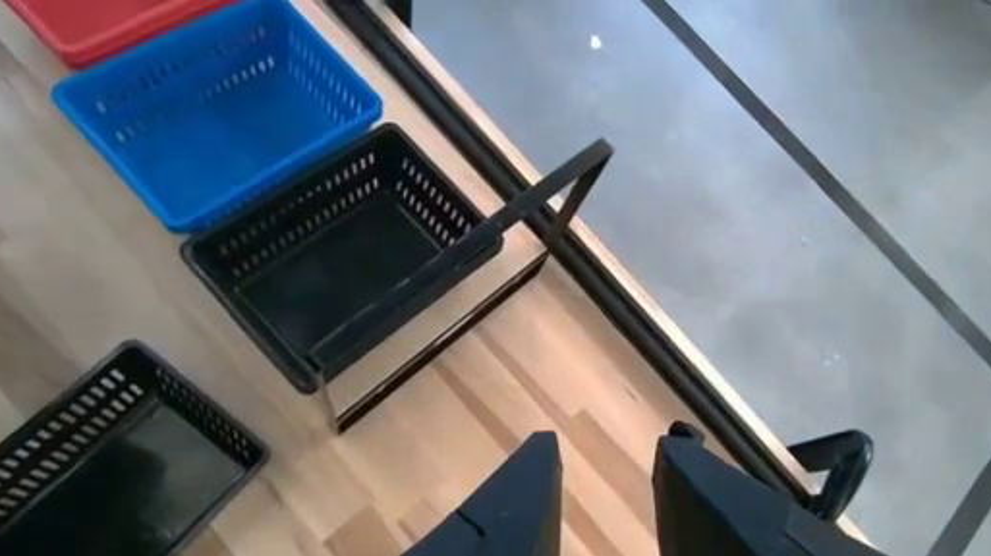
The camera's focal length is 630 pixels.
the black basket at column 72, row 512 distance (gripper tips) (m) ... 0.42
